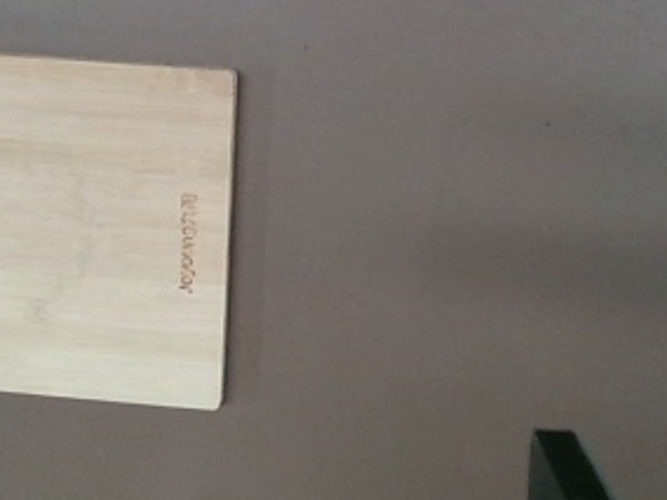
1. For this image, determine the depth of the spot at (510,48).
About 58.4 cm.
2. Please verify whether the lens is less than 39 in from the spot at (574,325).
Yes.
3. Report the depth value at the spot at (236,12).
About 58.2 cm.
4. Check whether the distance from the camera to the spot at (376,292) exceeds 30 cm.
Yes.
